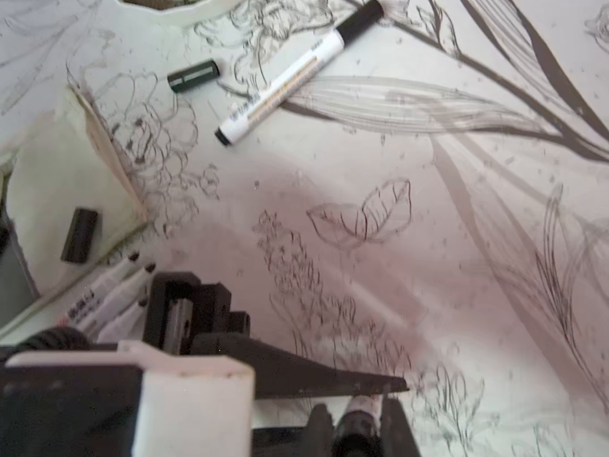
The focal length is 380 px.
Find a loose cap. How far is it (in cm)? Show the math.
Pixel: (194, 76)
Edges: (169, 86), (218, 66)
Span in the image = sqrt((218 - 169)**2 + (86 - 66)**2) = 53 px
True span ~ 3.7 cm
Depth = focal length * true span / span in the image = 380 * 3.7 / 53 = 26.5 cm
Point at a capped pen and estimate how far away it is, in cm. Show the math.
Pixel: (289, 80)
Edges: (220, 141), (381, 4)
Span in the image = sqrt((381 - 220)**2 + (141 - 4)**2) = 211 px
True span ~ 13.8 cm
Depth = focal length * true span / span in the image = 380 * 13.8 / 211 = 24.9 cm
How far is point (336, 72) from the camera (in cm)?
26.0
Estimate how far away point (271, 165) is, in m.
0.251
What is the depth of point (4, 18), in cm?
33.5
